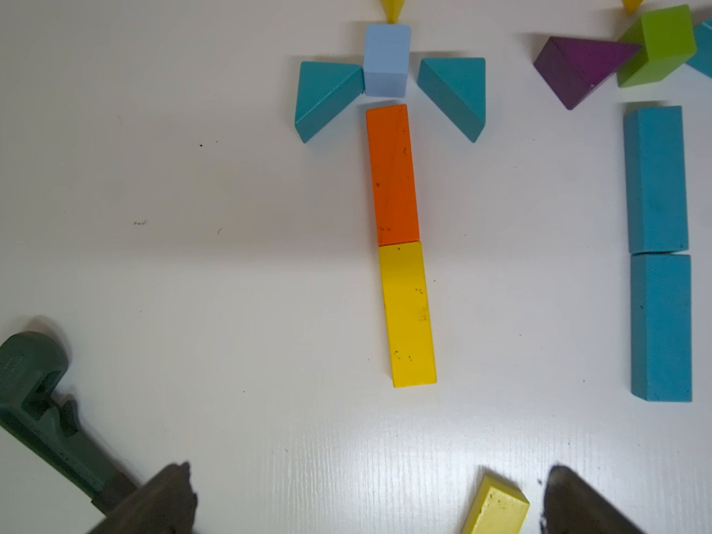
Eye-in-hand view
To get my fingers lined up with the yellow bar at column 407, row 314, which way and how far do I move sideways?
right: 2.7 cm
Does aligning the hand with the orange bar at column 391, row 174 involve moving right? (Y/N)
Y
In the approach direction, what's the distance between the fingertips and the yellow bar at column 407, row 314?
about 14.5 cm
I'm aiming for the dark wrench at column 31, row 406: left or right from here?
left
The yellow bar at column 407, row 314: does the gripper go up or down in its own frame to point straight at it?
down
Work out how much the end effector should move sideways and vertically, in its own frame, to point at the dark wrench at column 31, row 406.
left: 23.6 cm and down: 10.0 cm
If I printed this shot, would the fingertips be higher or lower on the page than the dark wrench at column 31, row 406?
lower
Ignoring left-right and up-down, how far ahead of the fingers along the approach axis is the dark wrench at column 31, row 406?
about 12.6 cm
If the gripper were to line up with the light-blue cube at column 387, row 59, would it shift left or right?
right
